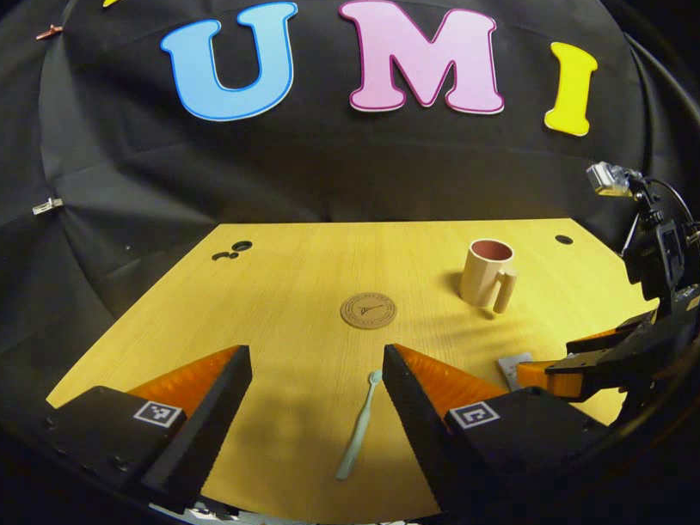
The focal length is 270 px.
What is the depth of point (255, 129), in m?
0.589
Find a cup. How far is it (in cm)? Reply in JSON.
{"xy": [489, 270], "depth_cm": 34.4}
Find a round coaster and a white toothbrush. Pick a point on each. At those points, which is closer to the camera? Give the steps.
Round coaster: at (367, 310), depth ≈ 40.6 cm
White toothbrush: at (375, 375), depth ≈ 28.6 cm
Depths: 28.6 < 40.6
Answer: white toothbrush
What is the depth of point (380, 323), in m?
0.376
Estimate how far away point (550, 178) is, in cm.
54.9
